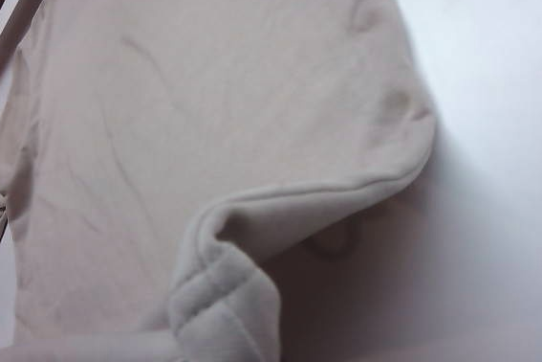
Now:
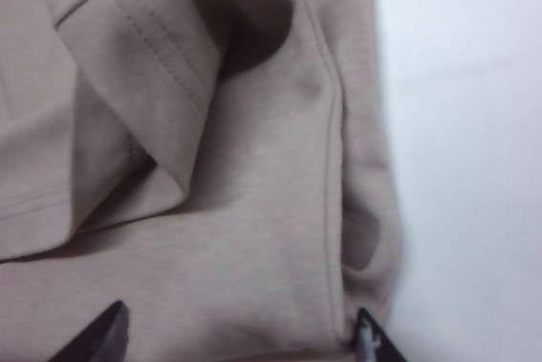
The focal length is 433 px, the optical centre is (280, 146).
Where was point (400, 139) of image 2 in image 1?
out of view
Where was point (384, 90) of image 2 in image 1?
out of view
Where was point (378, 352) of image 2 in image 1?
on the gripper
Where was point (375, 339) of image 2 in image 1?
on the gripper
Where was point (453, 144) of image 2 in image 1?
out of view
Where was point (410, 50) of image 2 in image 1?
out of view
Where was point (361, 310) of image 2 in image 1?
on the gripper
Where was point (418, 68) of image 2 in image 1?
out of view
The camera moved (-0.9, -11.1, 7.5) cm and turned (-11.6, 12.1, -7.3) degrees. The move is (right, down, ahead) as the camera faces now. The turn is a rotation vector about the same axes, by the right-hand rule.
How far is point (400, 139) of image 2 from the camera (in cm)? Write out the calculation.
In image 1: out of view, so can't triangulate
Estimated depth: about 12.3 cm
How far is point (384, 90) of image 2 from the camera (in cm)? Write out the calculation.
In image 1: out of view, so can't triangulate
Estimated depth: about 12.7 cm
